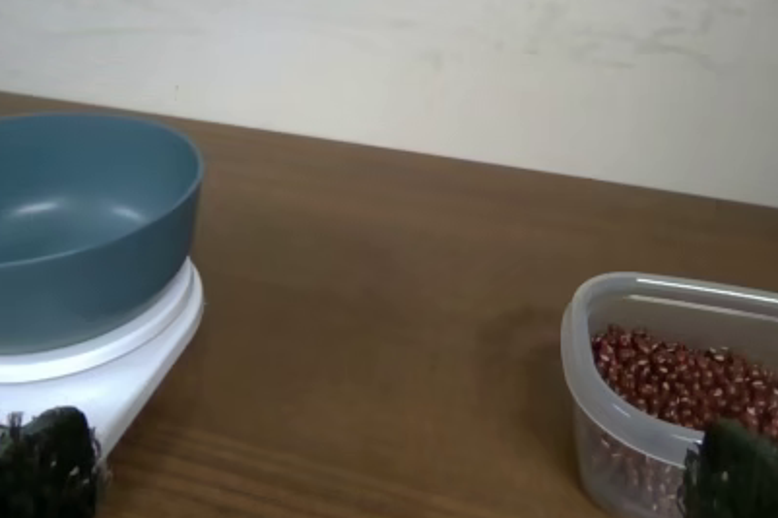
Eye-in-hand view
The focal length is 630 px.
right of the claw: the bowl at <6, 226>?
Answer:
Nope.
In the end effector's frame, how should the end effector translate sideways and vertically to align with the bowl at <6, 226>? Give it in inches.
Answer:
The in-plane displacement from the gripper axis to the bowl at <6, 226> amounts to 9.2 inches left and 3.4 inches down.
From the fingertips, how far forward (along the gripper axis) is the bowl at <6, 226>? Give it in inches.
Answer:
The remaining forward travel before the fingers are even with the bowl at <6, 226> is 10.2 inches.
